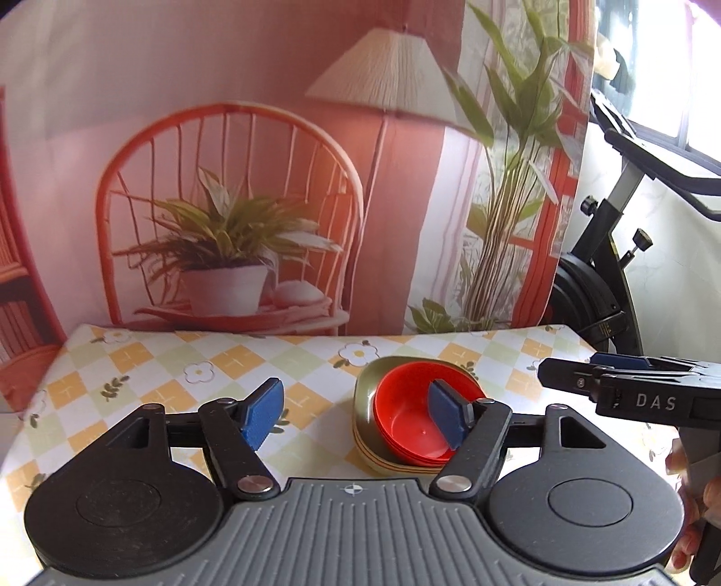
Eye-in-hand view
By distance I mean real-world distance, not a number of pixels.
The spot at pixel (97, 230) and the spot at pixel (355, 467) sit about 46.2 cm from each other.
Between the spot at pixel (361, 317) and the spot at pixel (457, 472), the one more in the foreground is the spot at pixel (457, 472).
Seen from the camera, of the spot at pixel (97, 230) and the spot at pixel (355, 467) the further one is the spot at pixel (97, 230).
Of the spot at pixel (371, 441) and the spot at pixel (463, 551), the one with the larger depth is the spot at pixel (371, 441).
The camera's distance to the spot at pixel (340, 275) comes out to 58.0 cm.
